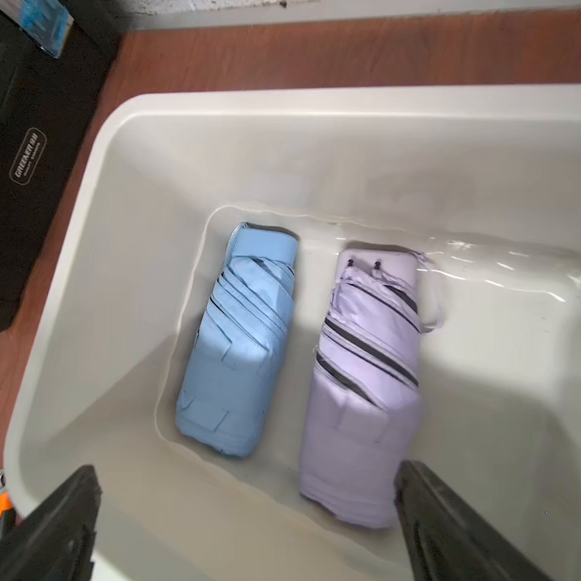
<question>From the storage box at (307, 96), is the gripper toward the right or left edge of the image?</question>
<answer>Left.</answer>
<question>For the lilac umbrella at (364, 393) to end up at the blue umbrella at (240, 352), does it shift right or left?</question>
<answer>Left.</answer>
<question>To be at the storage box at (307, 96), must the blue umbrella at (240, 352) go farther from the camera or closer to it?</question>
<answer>Closer.</answer>
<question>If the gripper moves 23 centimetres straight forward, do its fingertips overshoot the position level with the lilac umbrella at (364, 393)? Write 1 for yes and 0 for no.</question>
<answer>1</answer>
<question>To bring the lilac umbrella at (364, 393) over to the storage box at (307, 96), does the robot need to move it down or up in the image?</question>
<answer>Up.</answer>
